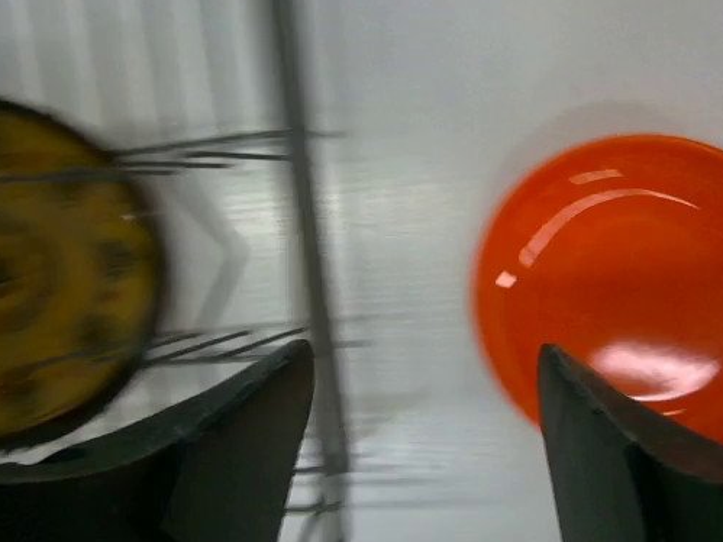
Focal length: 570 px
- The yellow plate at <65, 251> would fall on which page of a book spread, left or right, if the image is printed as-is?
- Left
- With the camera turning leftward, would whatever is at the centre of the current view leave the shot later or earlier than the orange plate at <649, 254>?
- Later
